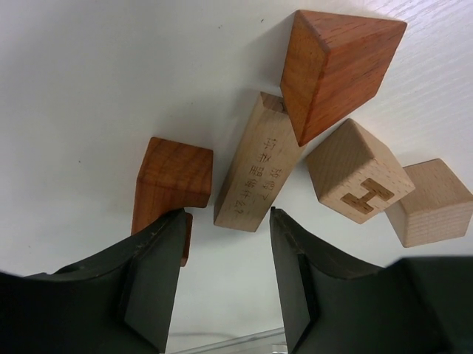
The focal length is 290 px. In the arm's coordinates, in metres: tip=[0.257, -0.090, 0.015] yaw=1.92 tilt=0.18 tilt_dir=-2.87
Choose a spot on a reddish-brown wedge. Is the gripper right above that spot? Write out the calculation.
Reddish-brown wedge: pixel (336, 66)
Where the gripper would land: (226, 210)
Offset right in the image ≈ 0.033 m
Offset up in the image ≈ 0.082 m
Image right, in the arm's axes = (cos(yaw), sin(yaw)) = (cos(1.92), sin(1.92)) = (-0.342, 0.940)
Image up, in the arm's axes = (-sin(yaw), cos(yaw)) = (-0.940, -0.342)
Move = offset right * image right + offset up * image up = 0.033 * (-0.342, 0.940) + 0.082 * (-0.940, -0.342) = (-0.088, 0.003) m
Goal = tip + move = (0.257, -0.090) + (-0.088, 0.003) = (0.169, -0.087) m
Length of the move = sqrt((-0.088)^2 + 0.003^2) = 0.088 m
Lined up (within 0.02 m)? 0.088 >= 0.02, so no
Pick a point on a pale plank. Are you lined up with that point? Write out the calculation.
Pale plank: pixel (256, 174)
Where the gripper would land: (226, 210)
Offset right in the image ≈ 0.014 m
Offset up in the image ≈ 0.025 m
Image right, in the arm's axes = (cos(yaw), sin(yaw)) = (cos(1.92), sin(1.92)) = (-0.342, 0.940)
Image up, in the arm's axes = (-sin(yaw), cos(yaw)) = (-0.940, -0.342)
Move = offset right * image right + offset up * image up = 0.014 * (-0.342, 0.940) + 0.025 * (-0.940, -0.342) = (-0.028, 0.005) m
Goal = tip + move = (0.257, -0.090) + (-0.028, 0.005) = (0.229, -0.085) m
Length of the move = sqrt((-0.028)^2 + 0.005^2) = 0.028 m
Lined up (within 0.02 m)? 0.028 >= 0.02, so no
